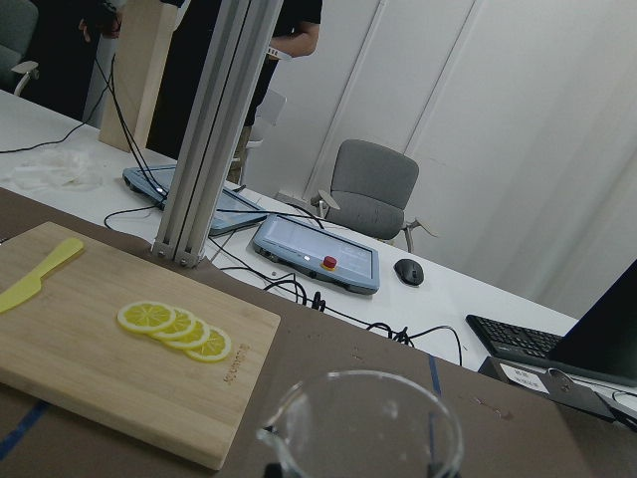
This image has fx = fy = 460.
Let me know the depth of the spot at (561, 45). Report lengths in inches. 88.3
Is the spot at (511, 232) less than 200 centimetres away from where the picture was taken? No
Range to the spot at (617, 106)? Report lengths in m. 2.295
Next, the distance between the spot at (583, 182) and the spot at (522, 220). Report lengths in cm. 36.4
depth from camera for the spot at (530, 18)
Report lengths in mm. 2207
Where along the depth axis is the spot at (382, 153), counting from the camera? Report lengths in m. 2.117
